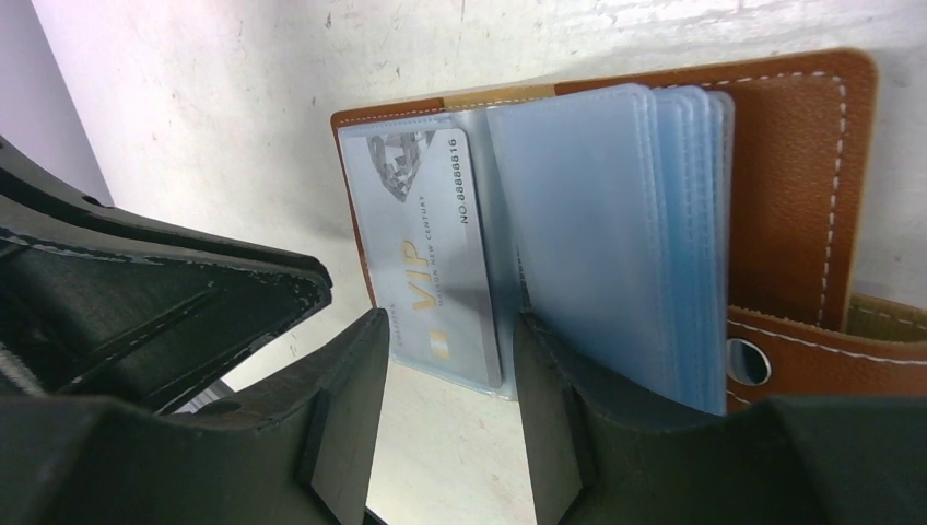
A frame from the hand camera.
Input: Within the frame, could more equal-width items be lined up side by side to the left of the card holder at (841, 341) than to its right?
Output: yes
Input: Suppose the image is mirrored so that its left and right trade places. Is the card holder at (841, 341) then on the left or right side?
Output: left
